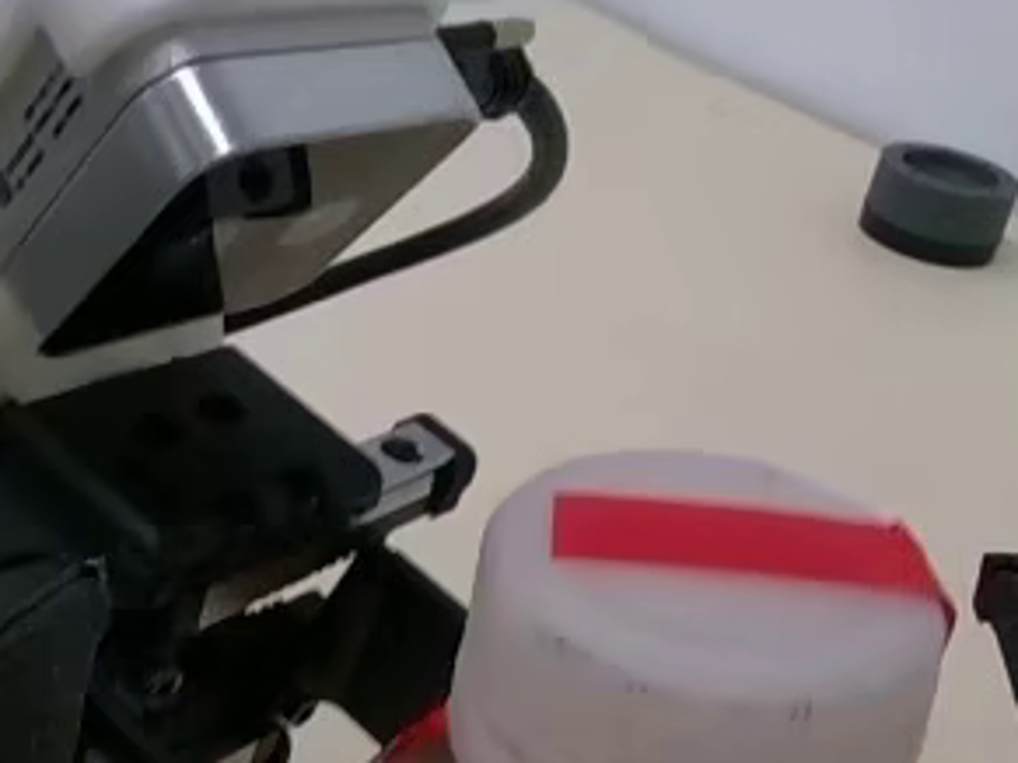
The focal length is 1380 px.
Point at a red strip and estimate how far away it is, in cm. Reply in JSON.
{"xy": [599, 523], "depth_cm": 11.4}
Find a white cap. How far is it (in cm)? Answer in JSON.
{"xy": [683, 715], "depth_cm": 9.9}
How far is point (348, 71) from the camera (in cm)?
13.2
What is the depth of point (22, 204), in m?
0.14
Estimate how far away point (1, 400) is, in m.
0.17
